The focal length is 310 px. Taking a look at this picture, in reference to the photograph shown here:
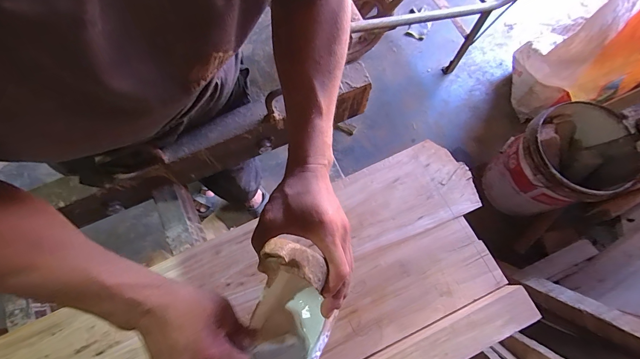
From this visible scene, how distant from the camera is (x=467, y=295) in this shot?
510mm

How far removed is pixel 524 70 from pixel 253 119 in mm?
1384

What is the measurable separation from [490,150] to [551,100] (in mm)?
414

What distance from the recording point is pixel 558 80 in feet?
4.188

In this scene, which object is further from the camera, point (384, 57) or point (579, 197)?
point (384, 57)

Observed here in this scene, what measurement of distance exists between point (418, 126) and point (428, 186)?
86.9cm

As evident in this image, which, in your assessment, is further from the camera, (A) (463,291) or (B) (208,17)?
(A) (463,291)

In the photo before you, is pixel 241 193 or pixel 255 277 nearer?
pixel 255 277

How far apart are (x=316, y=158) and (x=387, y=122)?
1.146 metres

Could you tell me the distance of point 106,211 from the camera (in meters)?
0.578

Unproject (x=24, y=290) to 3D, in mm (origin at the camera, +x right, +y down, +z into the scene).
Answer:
(-256, 96, 261)

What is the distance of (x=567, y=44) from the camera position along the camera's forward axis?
1.167 meters

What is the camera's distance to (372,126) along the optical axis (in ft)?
4.666

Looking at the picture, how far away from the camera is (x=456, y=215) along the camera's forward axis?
1.835 ft

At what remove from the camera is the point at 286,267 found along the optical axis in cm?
28.7

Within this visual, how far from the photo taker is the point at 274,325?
0.428 m

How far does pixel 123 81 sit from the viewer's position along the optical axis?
0.211 m

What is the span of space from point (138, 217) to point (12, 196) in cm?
105.6

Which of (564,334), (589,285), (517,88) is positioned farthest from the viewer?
(517,88)

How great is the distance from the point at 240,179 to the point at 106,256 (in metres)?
0.500

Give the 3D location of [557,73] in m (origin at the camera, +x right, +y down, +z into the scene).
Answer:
(0.918, -0.408, 1.262)

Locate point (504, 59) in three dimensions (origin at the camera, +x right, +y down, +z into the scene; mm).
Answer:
(884, -571, 1553)

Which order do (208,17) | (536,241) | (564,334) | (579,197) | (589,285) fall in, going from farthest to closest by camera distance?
(536,241) → (589,285) → (579,197) → (564,334) → (208,17)
